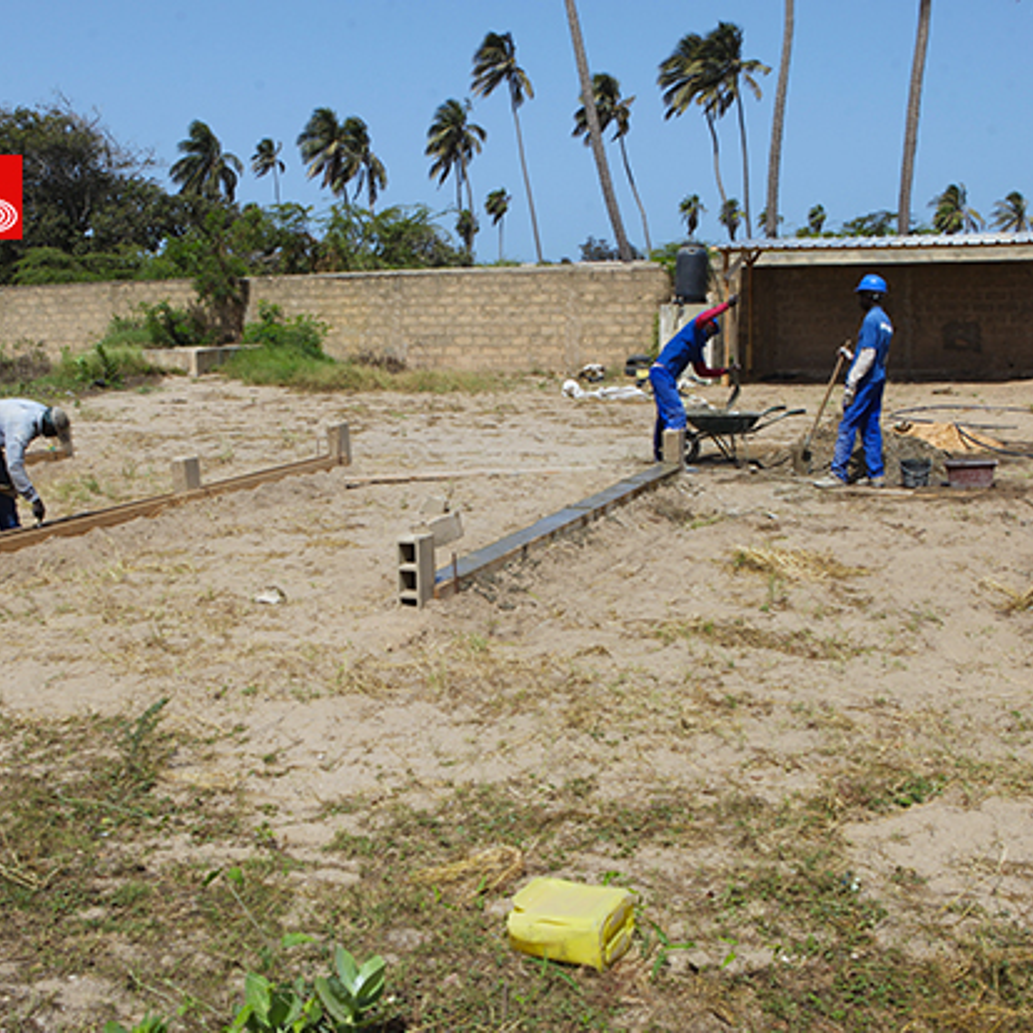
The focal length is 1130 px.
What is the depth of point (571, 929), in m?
2.918
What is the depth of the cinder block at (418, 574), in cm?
581.6
